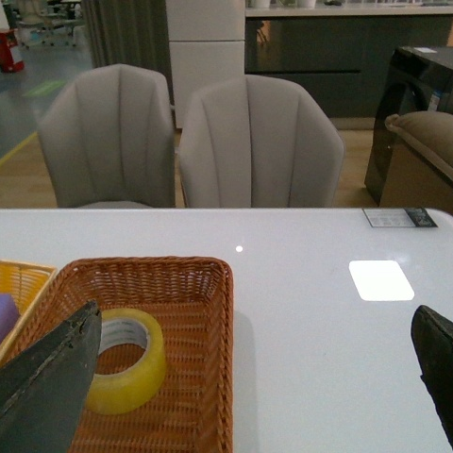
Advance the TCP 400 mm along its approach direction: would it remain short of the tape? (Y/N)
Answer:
N
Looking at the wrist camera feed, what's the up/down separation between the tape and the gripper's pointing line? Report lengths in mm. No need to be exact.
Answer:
Around 270 mm down, I think.
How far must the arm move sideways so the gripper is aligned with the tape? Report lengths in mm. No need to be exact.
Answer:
About 119 mm left.
